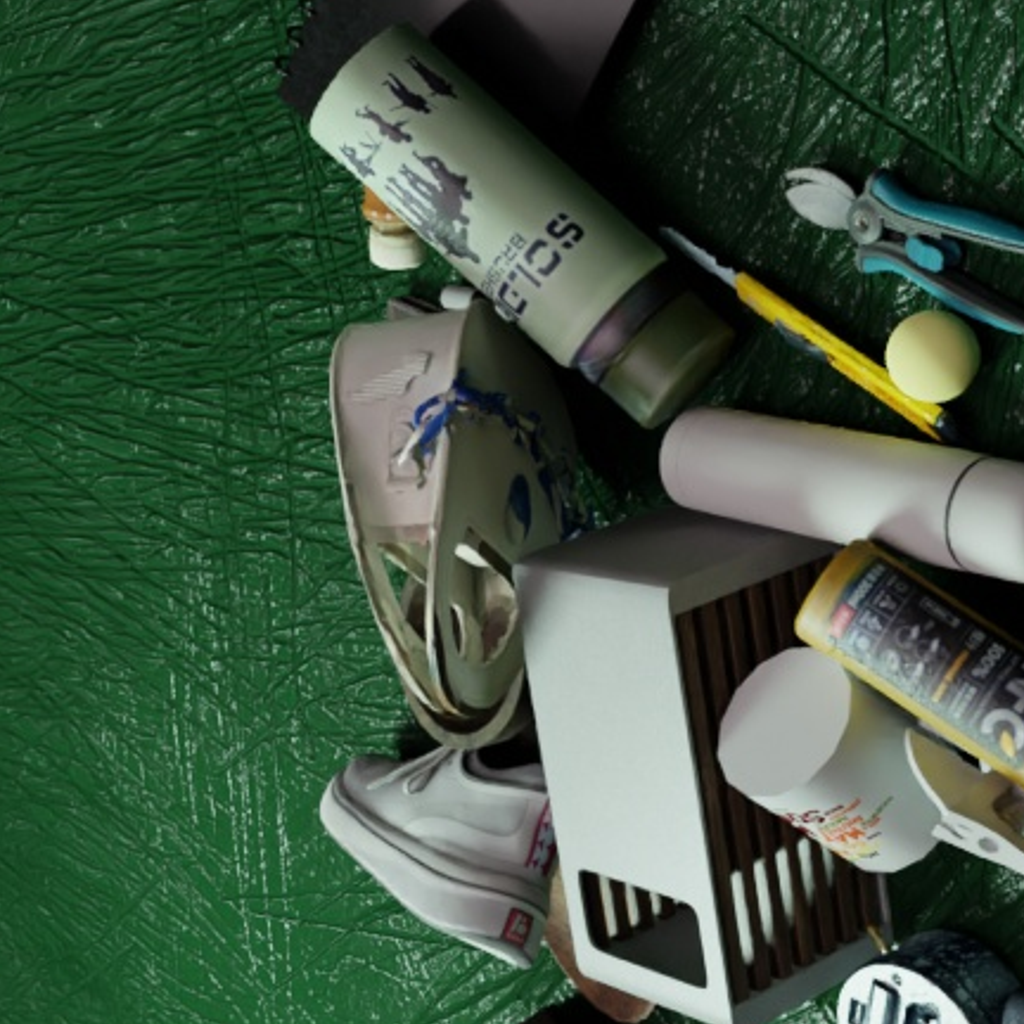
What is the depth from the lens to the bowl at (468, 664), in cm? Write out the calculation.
Edges: (456, 557), (469, 748)
True size parallel to the image plane ≈ 11.1 cm
Size in pixels = sqrt((469 - 456)^2 + (748 - 557)^2) = 191 px
Focal length ≈ 2180 px
Depth = focal length * true size / size in pixels = 2180 * 11.1 / 191 = 126.7 cm
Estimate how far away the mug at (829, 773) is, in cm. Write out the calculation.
Edges: (737, 690), (941, 840)
True size parallel to the image plane ≈ 11.7 cm
Size in pixels = sqrt((941 - 737)^2 + (840 - 690)^2) = 253 px
Depth = focal length * true size / size in pixels = 2180 * 11.7 / 253 = 100.8 cm
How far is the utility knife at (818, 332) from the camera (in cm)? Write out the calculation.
Edges: (660, 228), (951, 434)
True size parallel to the image plane ≈ 16.7 cm
Size in pixels = sqrt((951 - 660)^2 + (434 - 228)^2) = 357 px
Depth = focal length * true size / size in pixels = 2180 * 16.7 / 357 = 102.0 cm
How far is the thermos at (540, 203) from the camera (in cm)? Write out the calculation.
Edges: (339, 66), (701, 388)
True size parallel to the image plane ≈ 24.0 cm
Size in pixels = sqrt((701 - 339)^2 + (388 - 66)^2) = 484 px
Depth = focal length * true size / size in pixels = 2180 * 24.0 / 484 = 108.1 cm
